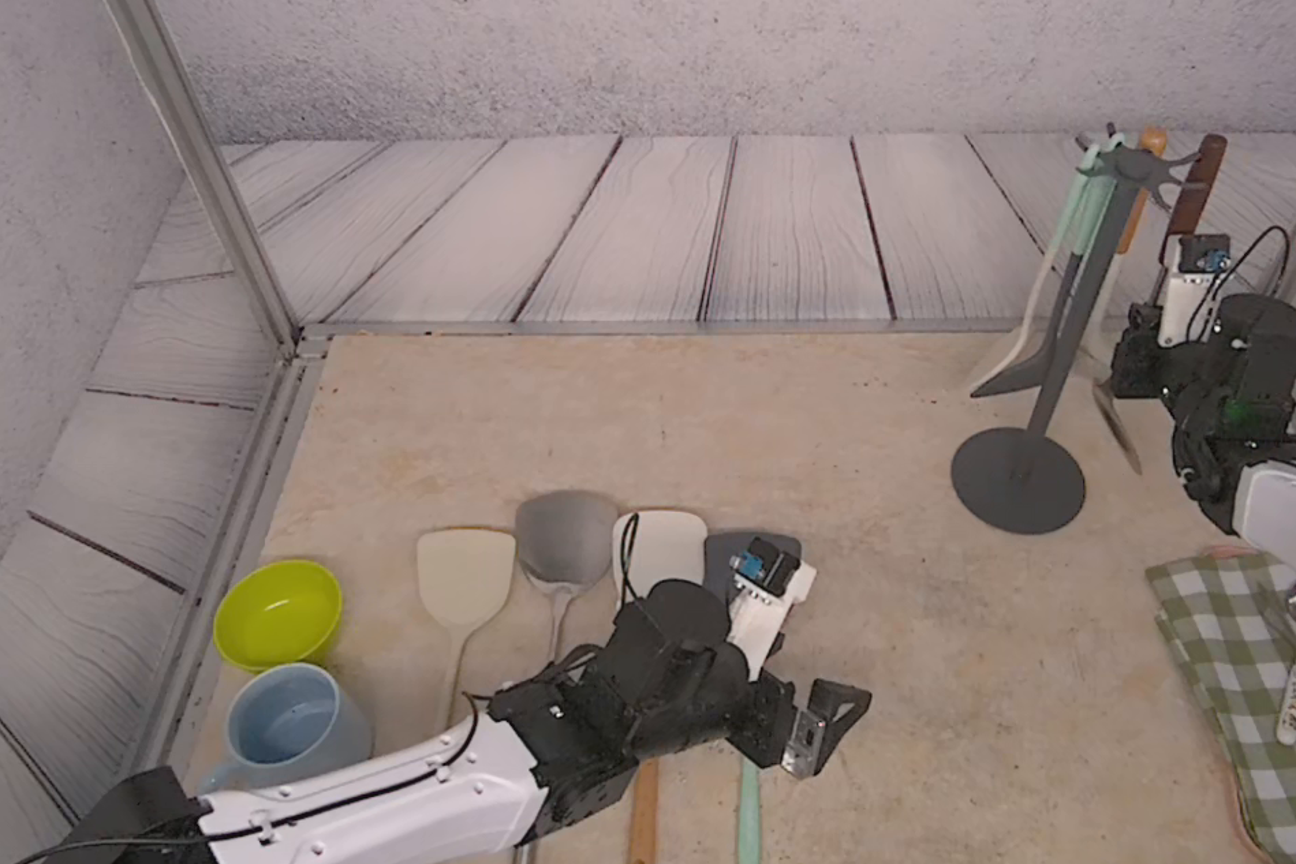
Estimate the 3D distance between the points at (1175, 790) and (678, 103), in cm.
78.9
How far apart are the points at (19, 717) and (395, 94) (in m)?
0.65
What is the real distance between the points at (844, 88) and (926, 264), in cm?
25.9
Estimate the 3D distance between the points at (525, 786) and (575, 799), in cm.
4.3
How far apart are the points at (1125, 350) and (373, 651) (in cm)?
72.8
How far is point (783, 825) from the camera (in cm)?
86.2
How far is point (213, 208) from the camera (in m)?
1.10
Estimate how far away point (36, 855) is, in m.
0.42
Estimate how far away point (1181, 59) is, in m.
1.01
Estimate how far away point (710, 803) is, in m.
0.87
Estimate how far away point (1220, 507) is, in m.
0.72
